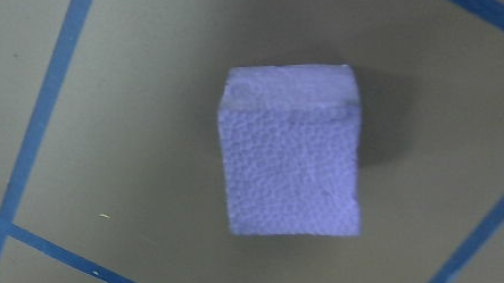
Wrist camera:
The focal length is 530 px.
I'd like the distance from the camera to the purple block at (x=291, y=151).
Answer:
Around 0.206 m.
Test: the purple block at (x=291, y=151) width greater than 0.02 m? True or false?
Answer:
True.
